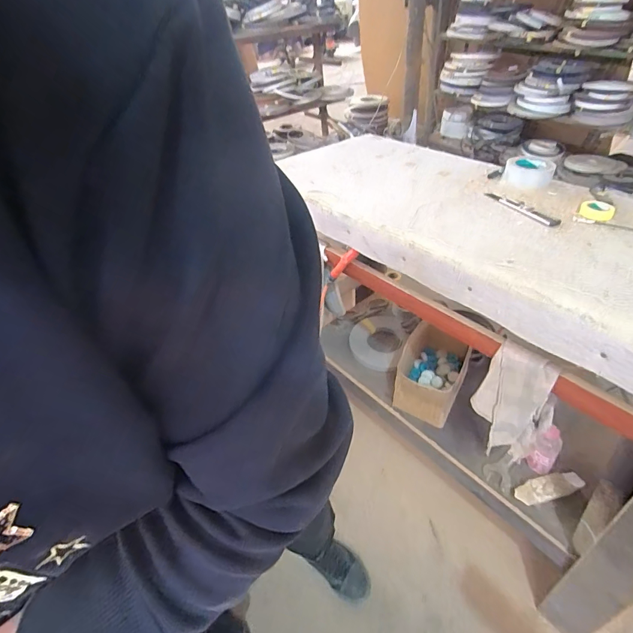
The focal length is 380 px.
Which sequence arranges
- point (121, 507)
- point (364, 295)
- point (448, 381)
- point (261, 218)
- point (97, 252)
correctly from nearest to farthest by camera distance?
point (97, 252) < point (261, 218) < point (121, 507) < point (448, 381) < point (364, 295)

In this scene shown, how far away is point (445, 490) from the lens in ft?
4.175

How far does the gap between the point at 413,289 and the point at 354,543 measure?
839 millimetres

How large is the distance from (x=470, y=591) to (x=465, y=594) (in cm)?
1.6

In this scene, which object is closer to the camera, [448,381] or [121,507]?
[121,507]

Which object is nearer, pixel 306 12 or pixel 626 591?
pixel 626 591

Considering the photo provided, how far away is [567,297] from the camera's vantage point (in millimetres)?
585

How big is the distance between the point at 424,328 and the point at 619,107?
80.17 inches

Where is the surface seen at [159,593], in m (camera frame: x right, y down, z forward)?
(-0.086, 0.152, 0.240)

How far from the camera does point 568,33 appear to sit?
1919 mm

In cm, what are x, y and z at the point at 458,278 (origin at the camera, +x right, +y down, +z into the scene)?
(26.9, -7.6, 69.8)

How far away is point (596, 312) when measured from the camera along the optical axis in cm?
56.6

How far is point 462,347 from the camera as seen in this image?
47.42 inches

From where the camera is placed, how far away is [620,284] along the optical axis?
60.1 centimetres

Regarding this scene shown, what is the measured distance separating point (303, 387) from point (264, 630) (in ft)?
3.953

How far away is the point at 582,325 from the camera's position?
0.568 metres

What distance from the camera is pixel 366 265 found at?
96.8cm

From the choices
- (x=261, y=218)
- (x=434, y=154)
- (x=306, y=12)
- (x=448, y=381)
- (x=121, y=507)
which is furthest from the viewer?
(x=306, y=12)

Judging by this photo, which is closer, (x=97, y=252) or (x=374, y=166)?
(x=97, y=252)

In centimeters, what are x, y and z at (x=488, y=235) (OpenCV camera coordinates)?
(36.3, -17.4, 76.2)

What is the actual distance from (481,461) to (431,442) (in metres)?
0.135

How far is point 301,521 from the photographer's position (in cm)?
24.8

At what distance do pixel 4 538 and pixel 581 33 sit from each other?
113.87 inches
